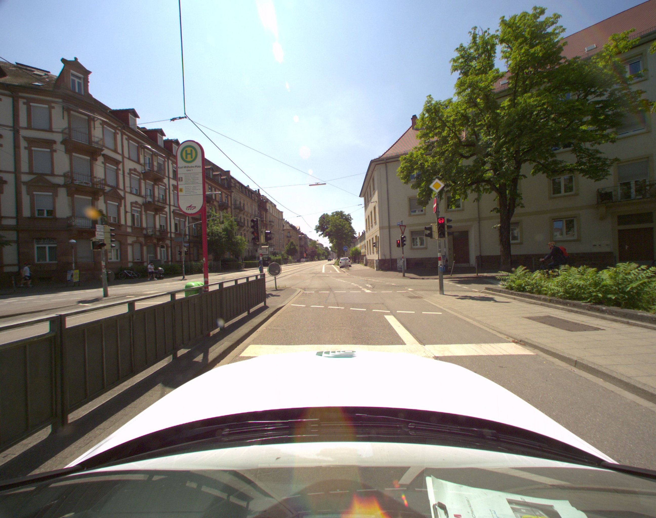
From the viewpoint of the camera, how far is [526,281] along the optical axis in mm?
7942

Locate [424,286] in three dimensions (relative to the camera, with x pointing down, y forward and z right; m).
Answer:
(1.39, 11.79, 4.42)

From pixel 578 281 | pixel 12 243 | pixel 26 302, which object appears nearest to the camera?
pixel 578 281

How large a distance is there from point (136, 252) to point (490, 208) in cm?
3515

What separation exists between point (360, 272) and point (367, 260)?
1037cm

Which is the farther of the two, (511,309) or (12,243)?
(12,243)

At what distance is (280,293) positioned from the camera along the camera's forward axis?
10.7 metres

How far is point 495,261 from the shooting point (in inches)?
755

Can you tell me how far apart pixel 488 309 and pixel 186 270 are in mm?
32040

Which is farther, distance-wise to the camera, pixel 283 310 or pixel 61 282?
pixel 61 282

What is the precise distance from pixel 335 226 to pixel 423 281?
3870cm

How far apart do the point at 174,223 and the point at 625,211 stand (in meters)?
43.2

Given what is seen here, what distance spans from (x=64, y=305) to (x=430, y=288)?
14.9 meters

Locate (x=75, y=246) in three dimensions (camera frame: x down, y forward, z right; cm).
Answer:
(-93, 2116, -2219)

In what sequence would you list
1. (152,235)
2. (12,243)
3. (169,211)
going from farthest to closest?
(169,211) > (152,235) > (12,243)

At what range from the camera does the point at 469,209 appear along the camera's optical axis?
20.1m

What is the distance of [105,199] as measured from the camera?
23.4m

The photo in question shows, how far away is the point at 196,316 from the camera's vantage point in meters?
4.07

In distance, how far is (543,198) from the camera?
17.5 meters

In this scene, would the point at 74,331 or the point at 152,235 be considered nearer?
the point at 74,331

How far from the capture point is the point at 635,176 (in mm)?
14780

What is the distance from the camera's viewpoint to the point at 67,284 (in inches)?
793

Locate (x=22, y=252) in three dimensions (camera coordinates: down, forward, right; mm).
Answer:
(-402, 19747, -24974)
